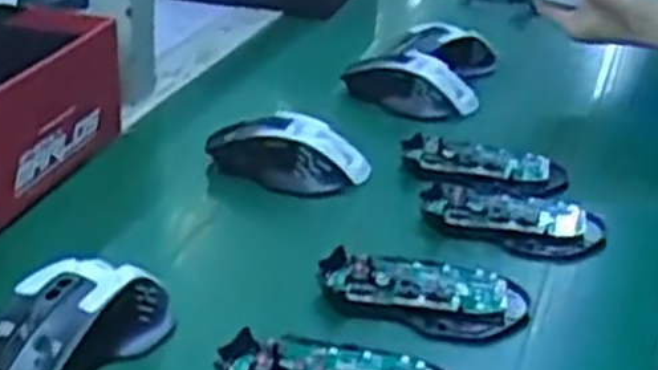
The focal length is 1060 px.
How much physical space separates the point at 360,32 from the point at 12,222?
1.824 ft

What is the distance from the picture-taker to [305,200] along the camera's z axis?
0.711m

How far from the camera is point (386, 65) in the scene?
2.869 feet

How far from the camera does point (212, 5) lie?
3.594 feet

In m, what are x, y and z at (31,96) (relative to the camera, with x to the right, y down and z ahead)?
(-0.186, -0.055, 0.653)

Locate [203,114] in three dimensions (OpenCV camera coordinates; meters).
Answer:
(-0.099, -0.055, 0.833)

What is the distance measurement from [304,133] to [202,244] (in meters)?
0.105

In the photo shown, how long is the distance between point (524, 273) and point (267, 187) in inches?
7.19

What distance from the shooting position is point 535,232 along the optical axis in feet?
2.249

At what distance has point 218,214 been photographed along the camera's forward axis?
713mm

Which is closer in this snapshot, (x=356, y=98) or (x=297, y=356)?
(x=297, y=356)

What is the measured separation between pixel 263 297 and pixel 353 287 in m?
0.078

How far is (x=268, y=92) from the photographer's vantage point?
2.962 ft

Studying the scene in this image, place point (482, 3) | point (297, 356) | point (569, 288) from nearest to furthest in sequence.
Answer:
point (297, 356), point (569, 288), point (482, 3)

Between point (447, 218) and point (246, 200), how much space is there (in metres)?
0.137

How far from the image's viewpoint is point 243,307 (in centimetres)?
65.5

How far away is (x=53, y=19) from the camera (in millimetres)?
750

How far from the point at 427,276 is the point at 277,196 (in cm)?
14.7

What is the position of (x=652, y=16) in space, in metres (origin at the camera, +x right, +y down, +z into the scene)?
(0.254, -0.133, 0.844)

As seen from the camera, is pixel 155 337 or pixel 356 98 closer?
pixel 155 337

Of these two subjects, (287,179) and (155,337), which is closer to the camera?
(155,337)

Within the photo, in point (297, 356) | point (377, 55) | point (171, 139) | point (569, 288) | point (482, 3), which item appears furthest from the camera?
point (482, 3)

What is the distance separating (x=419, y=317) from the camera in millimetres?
586
